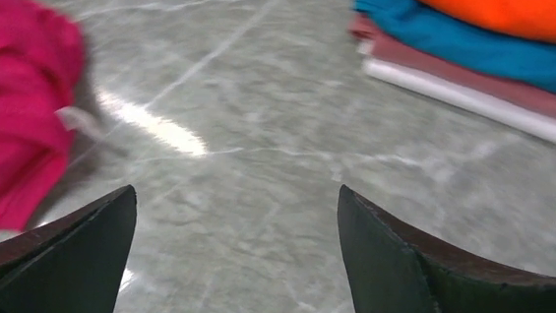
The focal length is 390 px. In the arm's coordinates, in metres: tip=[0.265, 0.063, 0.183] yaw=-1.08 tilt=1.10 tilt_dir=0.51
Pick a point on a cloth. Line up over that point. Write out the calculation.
Cloth: pixel (6, 57)
Going straight down, the gripper lands at: (249, 218)
Offset right in the picture ≈ -0.182 m
Offset up in the picture ≈ 0.115 m
Picture right, in the arm's axes = (cos(yaw), sin(yaw)) = (cos(-1.08), sin(-1.08)) = (0.471, -0.882)
Picture up, in the arm's axes = (-sin(yaw), cos(yaw)) = (0.882, 0.471)
Move = offset right × picture right + offset up × picture up = -0.182 × (0.471, -0.882) + 0.115 × (0.882, 0.471) = (0.016, 0.215) m
New position = tip + move = (0.265, 0.063) + (0.016, 0.215) = (0.281, 0.278) m
Length of the move = √(0.016² + 0.215²) = 0.216 m
Lined up before the move (within 0.02 m)? 0.216 ≥ 0.02, so no
